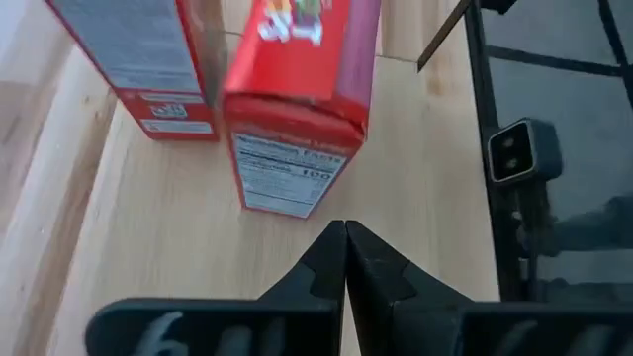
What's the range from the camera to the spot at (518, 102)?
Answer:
I'd estimate 318 millimetres.
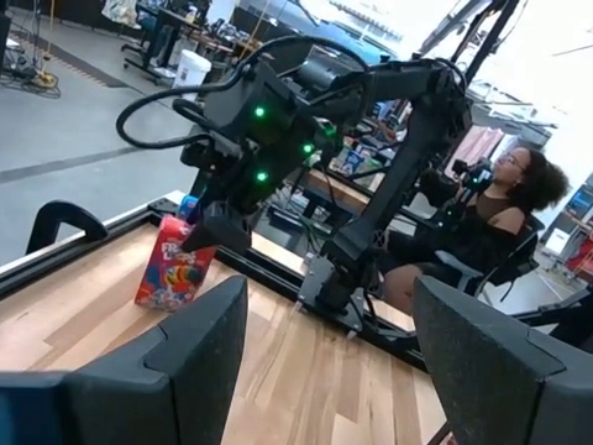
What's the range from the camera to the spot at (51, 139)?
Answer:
I'd estimate 2901 millimetres.
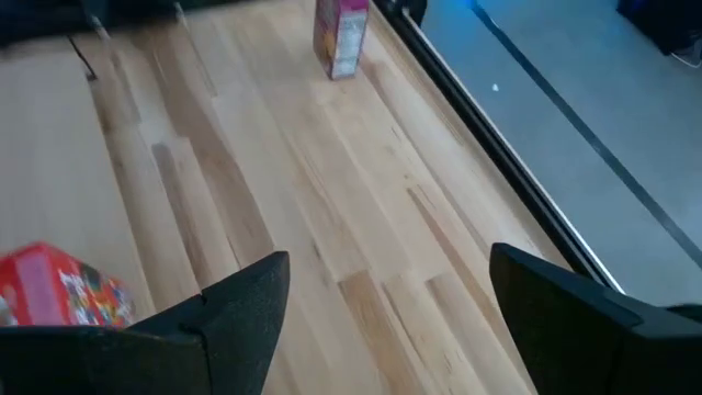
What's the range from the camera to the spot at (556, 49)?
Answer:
I'd estimate 2076 millimetres.
